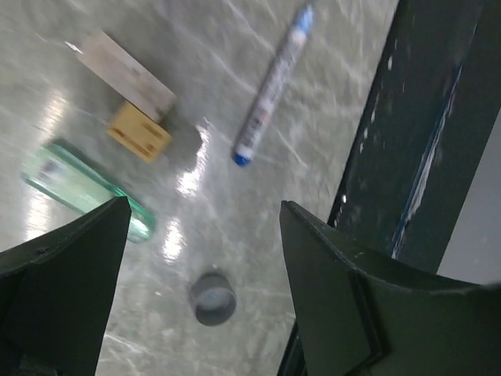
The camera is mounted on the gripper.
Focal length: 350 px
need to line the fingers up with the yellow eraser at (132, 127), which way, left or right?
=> left
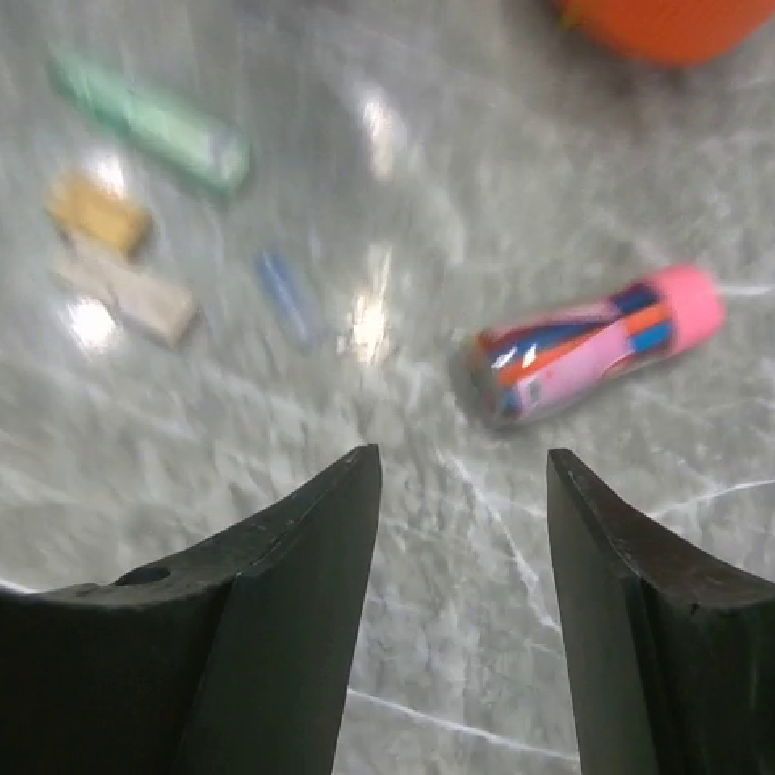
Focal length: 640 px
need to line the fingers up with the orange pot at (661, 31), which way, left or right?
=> right
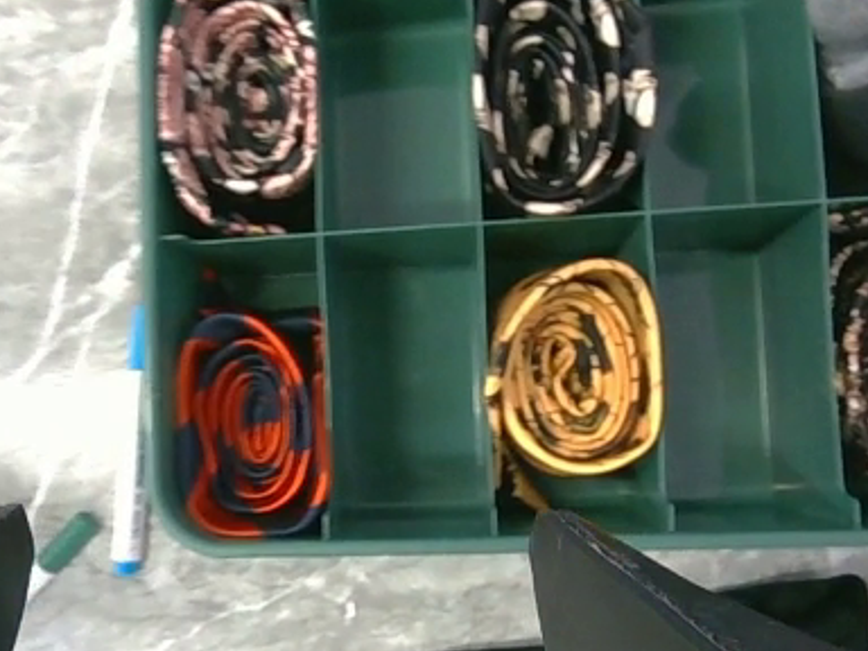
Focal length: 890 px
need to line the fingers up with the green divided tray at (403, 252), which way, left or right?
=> right
